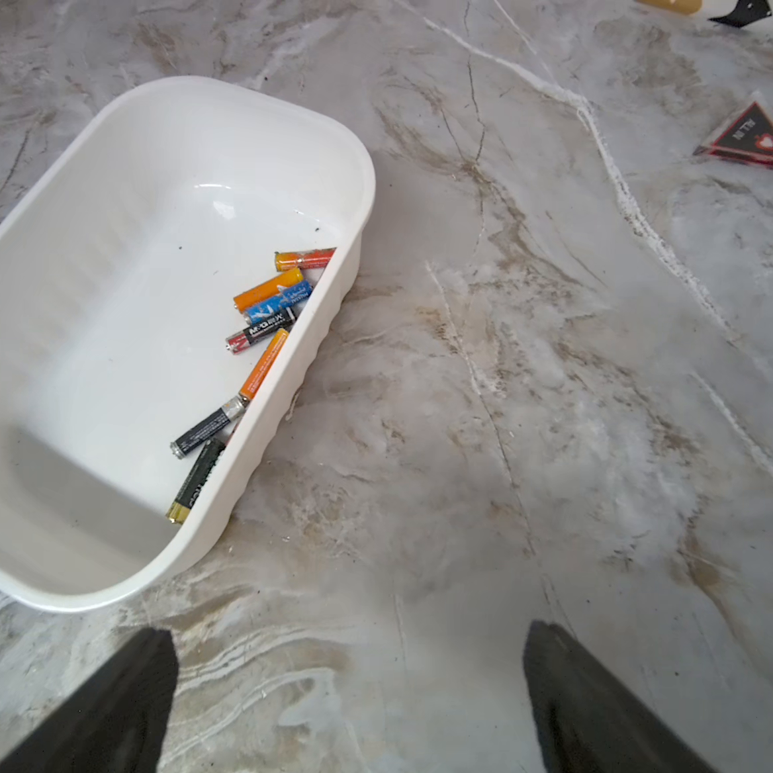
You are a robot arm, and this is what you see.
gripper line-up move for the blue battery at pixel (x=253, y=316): Left by 2.3 inches, then up by 0.4 inches
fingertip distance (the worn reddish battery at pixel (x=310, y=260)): 8.7 inches
